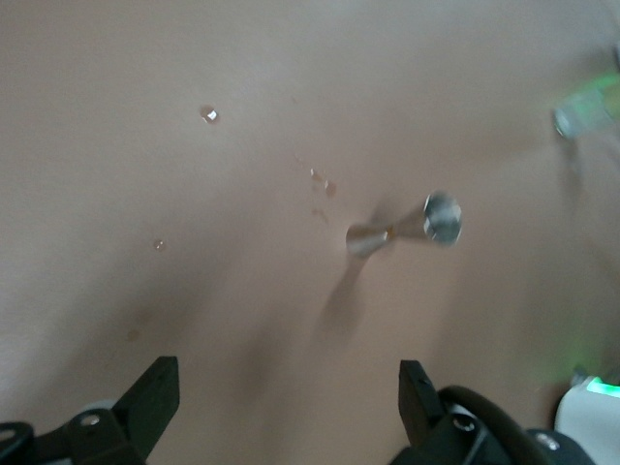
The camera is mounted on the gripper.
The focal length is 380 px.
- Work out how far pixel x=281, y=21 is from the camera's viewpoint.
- 16.9in
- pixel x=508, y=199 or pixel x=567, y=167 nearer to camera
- pixel x=508, y=199
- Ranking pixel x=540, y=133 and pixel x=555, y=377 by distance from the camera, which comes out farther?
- pixel x=540, y=133
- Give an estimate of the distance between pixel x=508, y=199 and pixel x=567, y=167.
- 10.1in
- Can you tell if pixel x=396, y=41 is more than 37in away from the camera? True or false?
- false
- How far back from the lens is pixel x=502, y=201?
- 23.8in
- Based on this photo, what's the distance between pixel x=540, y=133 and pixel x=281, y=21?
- 22.2in
